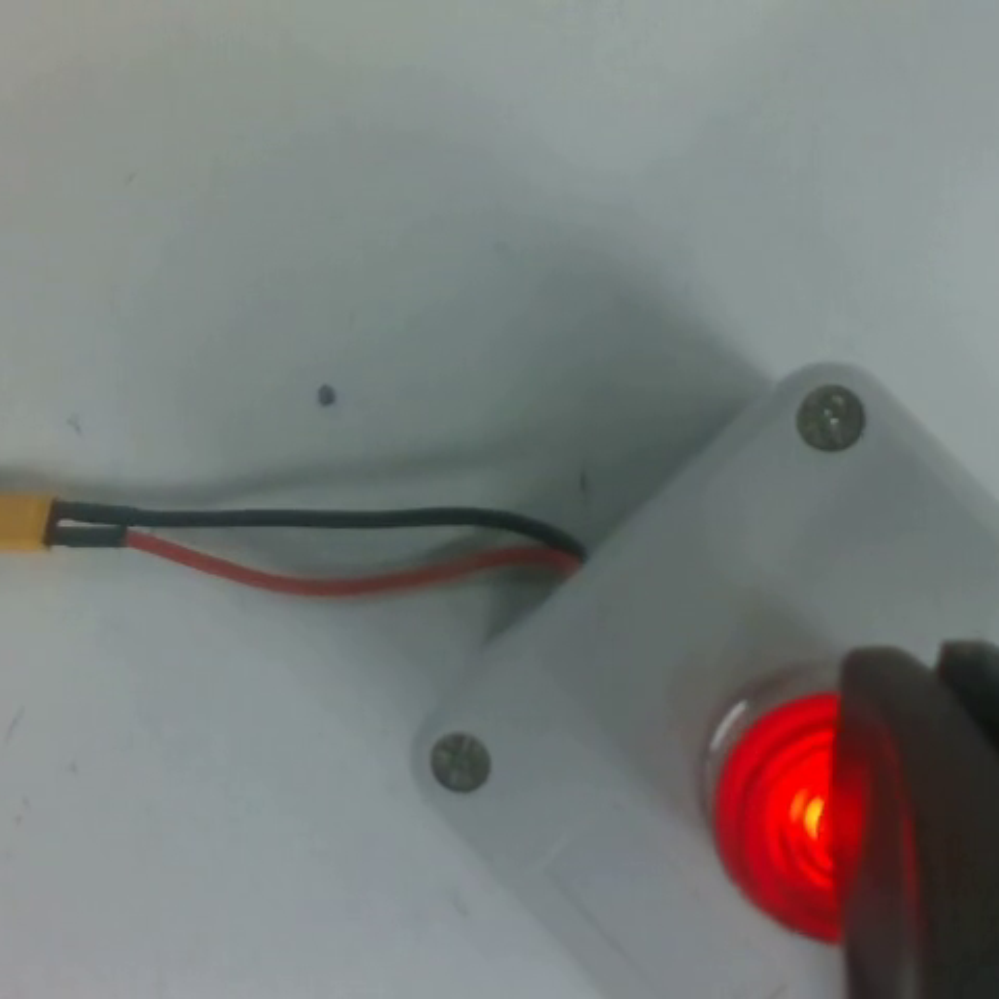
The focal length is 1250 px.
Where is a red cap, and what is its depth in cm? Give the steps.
Position in the image: (791, 812)
Endpoints: (775, 709), (777, 919)
Span in the image = √((777 - 775)² + (919 - 709)²) = 210 px
Real span ≈ 2.3 cm
Depth = focal length × real span / span in the image = 1250 × 2.3 / 210 = 13.7 cm
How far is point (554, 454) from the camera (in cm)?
21.9
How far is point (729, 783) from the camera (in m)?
0.139
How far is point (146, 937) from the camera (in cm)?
23.4
